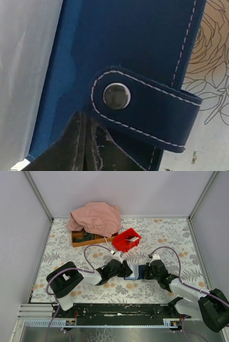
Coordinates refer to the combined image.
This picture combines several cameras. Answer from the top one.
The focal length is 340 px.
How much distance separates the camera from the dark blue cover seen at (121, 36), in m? About 0.145 m
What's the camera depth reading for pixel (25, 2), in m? About 0.133 m
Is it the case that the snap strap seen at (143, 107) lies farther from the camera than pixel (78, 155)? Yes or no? Yes
